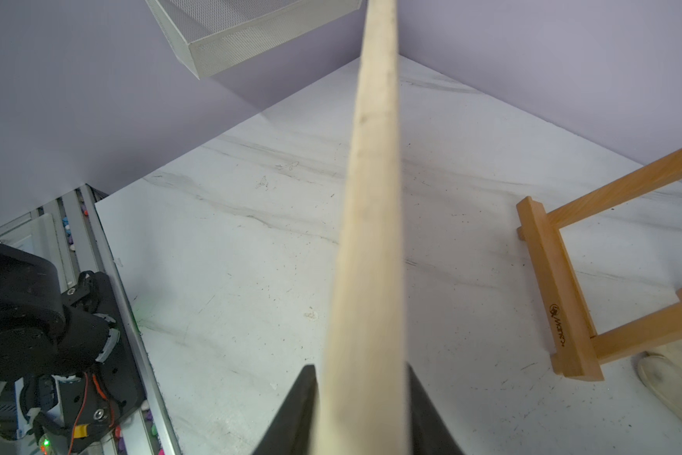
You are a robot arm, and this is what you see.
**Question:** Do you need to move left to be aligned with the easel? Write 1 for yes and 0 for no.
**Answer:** 0

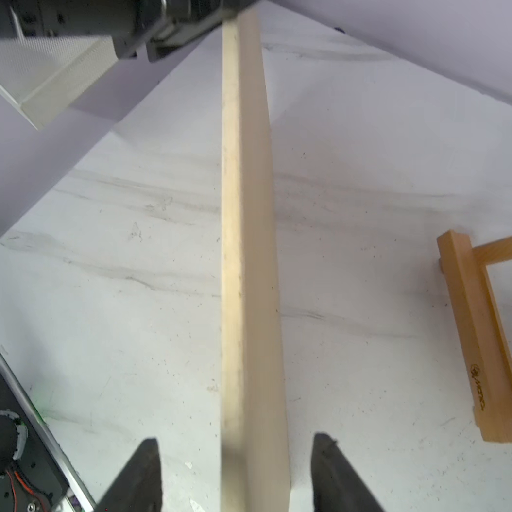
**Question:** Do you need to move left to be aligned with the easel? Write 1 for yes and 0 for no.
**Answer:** 0

